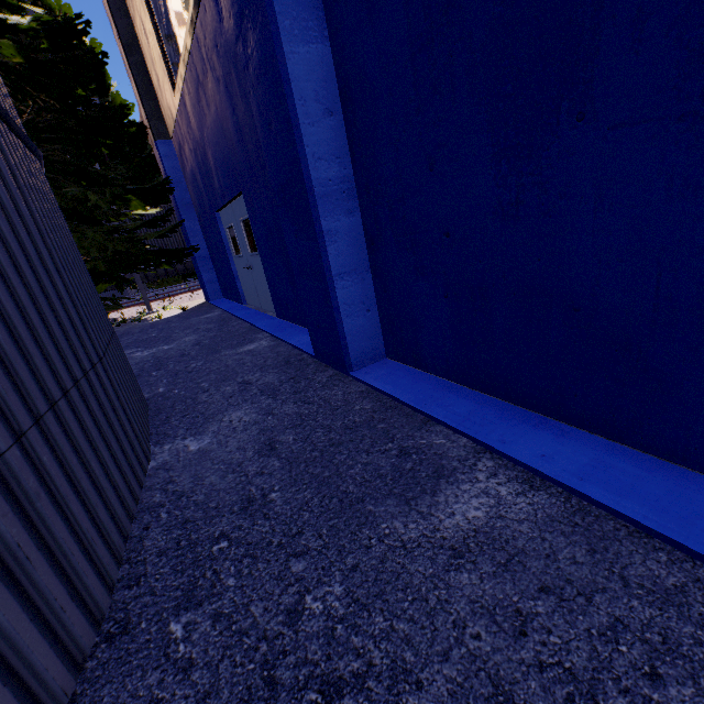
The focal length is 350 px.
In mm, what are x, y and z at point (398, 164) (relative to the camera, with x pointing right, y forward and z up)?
(380, 2857, 1522)

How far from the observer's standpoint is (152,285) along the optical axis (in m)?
24.8

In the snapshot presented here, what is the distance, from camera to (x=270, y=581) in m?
1.75

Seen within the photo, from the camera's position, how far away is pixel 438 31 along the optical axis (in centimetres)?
218

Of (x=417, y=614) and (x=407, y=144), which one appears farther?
(x=407, y=144)

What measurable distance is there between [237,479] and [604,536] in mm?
2223

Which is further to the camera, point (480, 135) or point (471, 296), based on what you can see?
point (471, 296)

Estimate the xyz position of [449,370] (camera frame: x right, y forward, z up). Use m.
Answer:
(0.88, 3.18, -0.16)

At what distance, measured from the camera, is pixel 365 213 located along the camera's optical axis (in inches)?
137

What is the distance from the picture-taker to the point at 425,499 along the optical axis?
6.68 ft

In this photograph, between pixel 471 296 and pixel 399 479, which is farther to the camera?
pixel 471 296

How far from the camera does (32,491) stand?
4.99ft

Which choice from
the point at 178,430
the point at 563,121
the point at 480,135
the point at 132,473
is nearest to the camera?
the point at 563,121

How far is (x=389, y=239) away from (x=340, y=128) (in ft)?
3.71

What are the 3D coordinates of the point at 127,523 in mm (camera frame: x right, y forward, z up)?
(-1454, 2275, -1106)

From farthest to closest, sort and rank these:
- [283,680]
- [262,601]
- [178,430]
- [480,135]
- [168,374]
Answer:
[168,374], [178,430], [480,135], [262,601], [283,680]

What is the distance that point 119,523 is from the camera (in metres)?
2.18

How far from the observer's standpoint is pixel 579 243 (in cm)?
190

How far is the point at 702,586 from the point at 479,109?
2556 mm

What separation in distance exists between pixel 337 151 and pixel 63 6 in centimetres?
2764

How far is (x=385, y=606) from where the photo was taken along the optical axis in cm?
152

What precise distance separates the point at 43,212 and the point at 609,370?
13.3 ft

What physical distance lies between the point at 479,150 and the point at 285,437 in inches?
99.8
